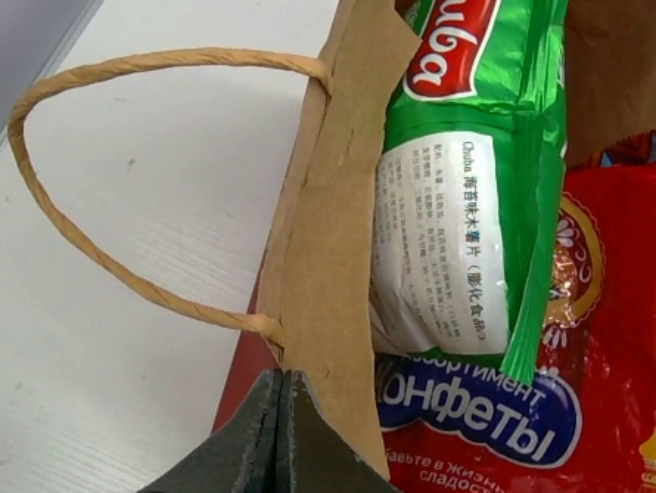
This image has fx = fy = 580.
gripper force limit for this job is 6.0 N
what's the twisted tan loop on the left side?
it's the handle of a brown paper bag.
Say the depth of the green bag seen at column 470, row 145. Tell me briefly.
Estimated at 0.173 m.
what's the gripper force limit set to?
6.0 N
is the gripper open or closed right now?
looks closed
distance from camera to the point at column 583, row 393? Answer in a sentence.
The point at column 583, row 393 sits about 0.257 m away.
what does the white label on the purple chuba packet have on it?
the chuba packet is actually green, and its white label has printed text, including chinese characters.
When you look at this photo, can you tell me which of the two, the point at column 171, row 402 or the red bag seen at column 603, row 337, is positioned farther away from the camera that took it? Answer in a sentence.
My answer is the point at column 171, row 402.
